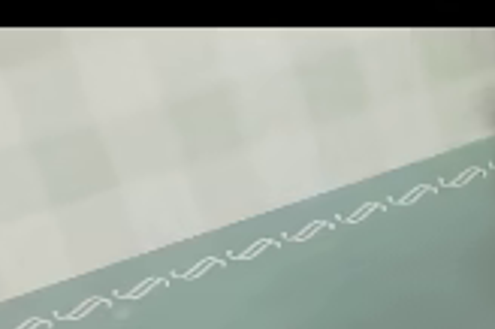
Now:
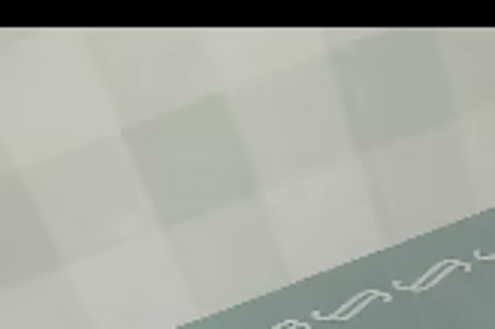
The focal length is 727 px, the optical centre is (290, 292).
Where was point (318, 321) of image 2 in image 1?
[285, 241]
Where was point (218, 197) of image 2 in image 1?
[221, 149]
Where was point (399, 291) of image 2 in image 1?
[339, 222]
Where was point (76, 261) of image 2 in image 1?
[126, 186]
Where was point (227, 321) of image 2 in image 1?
[224, 236]
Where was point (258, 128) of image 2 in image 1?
[248, 105]
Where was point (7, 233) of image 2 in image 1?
[83, 164]
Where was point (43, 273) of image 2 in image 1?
[104, 193]
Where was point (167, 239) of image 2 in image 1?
[187, 175]
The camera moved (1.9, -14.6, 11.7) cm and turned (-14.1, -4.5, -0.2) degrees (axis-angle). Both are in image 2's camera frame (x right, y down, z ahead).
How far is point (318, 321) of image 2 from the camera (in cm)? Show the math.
In image 1: (285, 241)
Lens distortion: small
Corrected for the turn = (285, 241) rotated by (14.1, 4.5, 0.2) degrees = (344, 54)
Shift in y = 54 - 321 = -267 px
Pixels from centre = 54 - 292 = -238 px
Depth = (focal length × move down - pixels from centre × move ahead) / shift = (727 × (-14.6) - (-238) × 11.7) / (-267) = (-10614.2 - (-2784.6)) / (-267) = -7829.6 / (-267) = 29.3 cm
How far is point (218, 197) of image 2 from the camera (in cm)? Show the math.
In image 1: (221, 149)
Lens distortion: small
Corrected for the turn = (221, 149) rotated by (14.1, 4.5, 0.2) degrees = (276, -50)
Shift in y = -50 - 197 = -247 px
Pixels from centre = -50 - 292 = -342 px
Depth = (focal length × move down - pixels from centre × move ahead) / shift = (727 × (-14.6) - (-342) × 11.7) / (-247) = (-10614.2 - (-4001.4)) / (-247) = -6612.8 / (-247) = 26.8 cm
